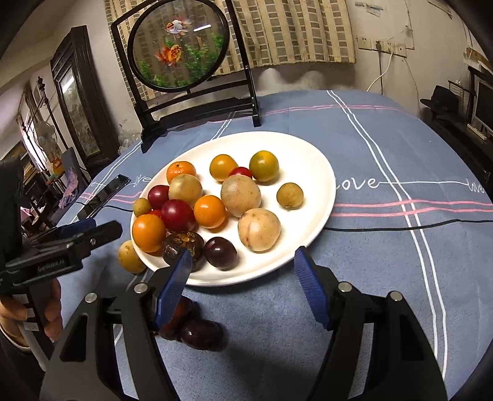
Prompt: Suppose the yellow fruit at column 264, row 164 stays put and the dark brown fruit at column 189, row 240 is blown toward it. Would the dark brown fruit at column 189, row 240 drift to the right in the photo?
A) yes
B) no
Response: A)

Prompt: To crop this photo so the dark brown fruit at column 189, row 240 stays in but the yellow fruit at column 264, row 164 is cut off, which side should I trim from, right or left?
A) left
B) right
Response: B)

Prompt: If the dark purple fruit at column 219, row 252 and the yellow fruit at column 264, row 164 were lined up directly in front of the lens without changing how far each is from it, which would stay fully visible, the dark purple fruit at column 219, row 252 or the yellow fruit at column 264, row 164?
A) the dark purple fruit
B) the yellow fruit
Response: A)

